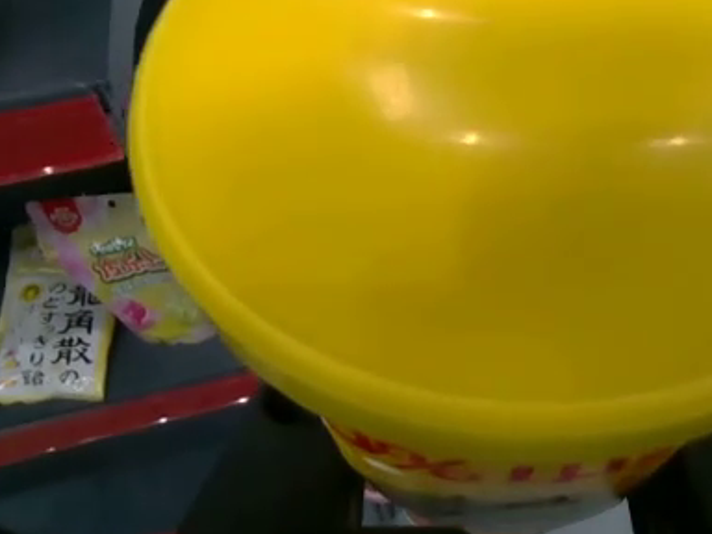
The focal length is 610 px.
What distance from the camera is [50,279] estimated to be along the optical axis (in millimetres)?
807

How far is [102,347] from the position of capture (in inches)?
29.91

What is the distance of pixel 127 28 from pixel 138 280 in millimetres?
316

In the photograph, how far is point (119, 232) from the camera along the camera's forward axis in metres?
0.651

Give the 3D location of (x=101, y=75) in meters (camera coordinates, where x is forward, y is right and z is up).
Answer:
(0.385, -0.150, 0.115)

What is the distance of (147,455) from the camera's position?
44.16 inches

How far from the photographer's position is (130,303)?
2.330 ft

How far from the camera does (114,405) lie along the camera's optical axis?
0.743 metres

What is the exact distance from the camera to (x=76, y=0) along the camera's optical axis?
0.429m

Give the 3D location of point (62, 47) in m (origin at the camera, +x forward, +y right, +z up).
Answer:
(0.403, -0.181, 0.137)

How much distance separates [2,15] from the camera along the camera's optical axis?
0.428 metres

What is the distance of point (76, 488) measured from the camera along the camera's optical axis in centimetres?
111.7

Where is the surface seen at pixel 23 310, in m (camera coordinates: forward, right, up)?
(0.787, -0.396, -0.052)
